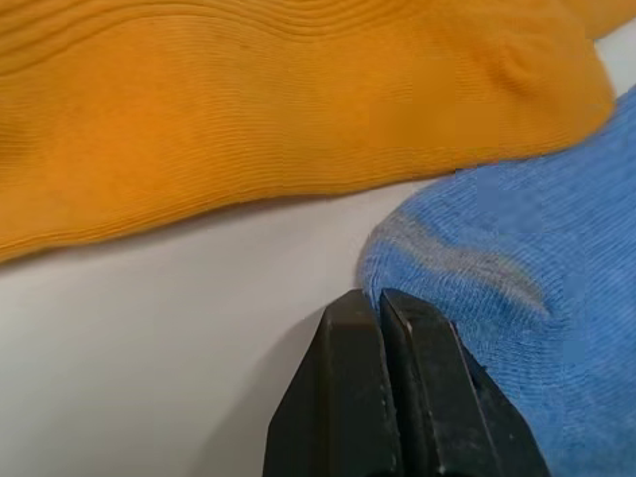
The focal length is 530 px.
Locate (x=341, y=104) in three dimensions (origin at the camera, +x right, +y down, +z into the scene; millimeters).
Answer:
(5, -28, 110)

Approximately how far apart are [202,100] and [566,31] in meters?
0.097

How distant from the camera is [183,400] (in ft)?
0.291

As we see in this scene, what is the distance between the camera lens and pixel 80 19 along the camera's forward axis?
90mm

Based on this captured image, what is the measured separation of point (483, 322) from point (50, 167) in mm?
81

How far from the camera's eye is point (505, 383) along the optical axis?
10.1cm

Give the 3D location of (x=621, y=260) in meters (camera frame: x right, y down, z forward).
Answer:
(0.071, 0.005, 0.121)

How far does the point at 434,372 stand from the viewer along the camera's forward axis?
67mm

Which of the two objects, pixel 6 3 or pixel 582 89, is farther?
pixel 582 89

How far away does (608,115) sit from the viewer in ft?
0.437

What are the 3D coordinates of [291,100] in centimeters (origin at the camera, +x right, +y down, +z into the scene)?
(-0.5, -2.7, 10.6)

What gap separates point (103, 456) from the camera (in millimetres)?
82

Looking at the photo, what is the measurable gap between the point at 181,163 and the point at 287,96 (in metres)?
0.027

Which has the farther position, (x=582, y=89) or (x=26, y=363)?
(x=582, y=89)

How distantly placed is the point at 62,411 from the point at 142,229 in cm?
3.2

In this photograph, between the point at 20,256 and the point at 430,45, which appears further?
the point at 430,45

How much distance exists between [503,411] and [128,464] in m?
0.058

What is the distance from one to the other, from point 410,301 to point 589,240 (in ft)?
0.191

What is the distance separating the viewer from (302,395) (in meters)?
0.067

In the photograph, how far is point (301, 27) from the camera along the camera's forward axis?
4.48 inches

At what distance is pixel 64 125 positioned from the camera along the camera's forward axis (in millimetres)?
89
